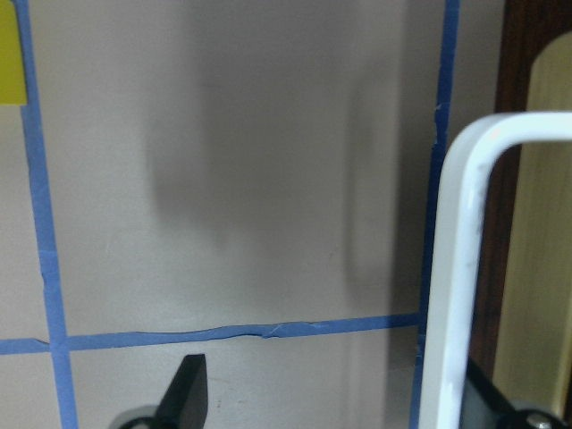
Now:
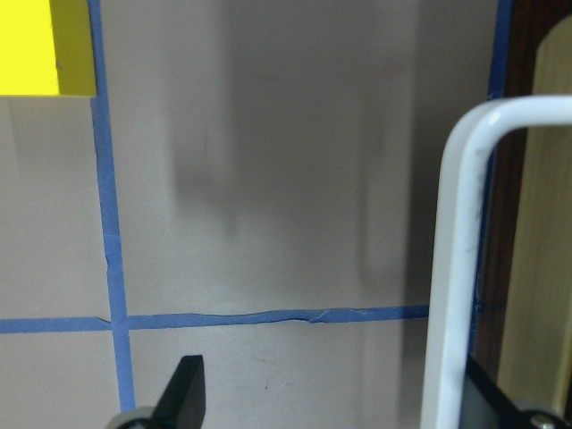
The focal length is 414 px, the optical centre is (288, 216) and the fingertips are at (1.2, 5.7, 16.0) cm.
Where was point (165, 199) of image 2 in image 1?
[105, 213]
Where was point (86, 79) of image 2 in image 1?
[13, 87]
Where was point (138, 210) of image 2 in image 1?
[76, 224]
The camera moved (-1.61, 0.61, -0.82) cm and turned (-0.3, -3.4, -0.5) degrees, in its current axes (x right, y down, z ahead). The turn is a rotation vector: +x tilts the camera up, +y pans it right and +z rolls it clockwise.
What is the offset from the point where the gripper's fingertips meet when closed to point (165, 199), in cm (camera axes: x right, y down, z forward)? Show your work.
In image 1: (105, 213)
Lens distortion: small
Without the rotation = (105, 213) rotated by (0.3, 3.4, 0.5) degrees = (134, 209)
Parallax in x = 134 − 165 = -31 px
Pixels from centre = 134 − 288 = -154 px
Depth = (focal length × move right − pixels from centre × move ahead) / parallax = (414 × (-1.61) − (-154) × (-0.82)) / (-31) = (-666.54 − 126.28) / (-31) = -792.82 / (-31) = 25.6 cm
Right of the camera = (x − centre x) × depth / focal length = (165 − 288) × 25.6 / 414 = -7.6 cm
Down from the camera = (y − centre y) × depth / focal length = (199 − 216) × 25.6 / 414 = -1.1 cm
Offset = (right, down, depth) − fingertips = (-7.6, -1.1, 25.6) − (1.2, 5.7, 16.0) = (-8.8, -6.8, 9.6) cm
Is that point where the fingertips would close? no
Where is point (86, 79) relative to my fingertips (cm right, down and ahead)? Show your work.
In image 1: (13, 87)
Lens distortion: small
Without the rotation = (13, 87) rotated by (0.3, 3.4, 0.5) degrees = (48, 87)
Parallax in x = 48 − 86 = -38 px
Pixels from centre = 48 − 288 = -240 px
Depth = (focal length × move right − pixels from centre × move ahead) / parallax = (414 × (-1.61) − (-240) × (-0.82)) / (-38) = (-666.54 − 196.8) / (-38) = -863.34 / (-38) = 22.7 cm
Right of the camera = (x − centre x) × depth / focal length = (86 − 288) × 22.7 / 414 = -11.1 cm
Down from the camera = (y − centre y) × depth / focal length = (79 − 216) × 22.7 / 414 = -7.5 cm
Offset = (right, down, depth) − fingertips = (-11.1, -7.5, 22.7) − (1.2, 5.7, 16.0) = (-12.3, -13.2, 6.7) cm
Is that point where the fingertips would close? no
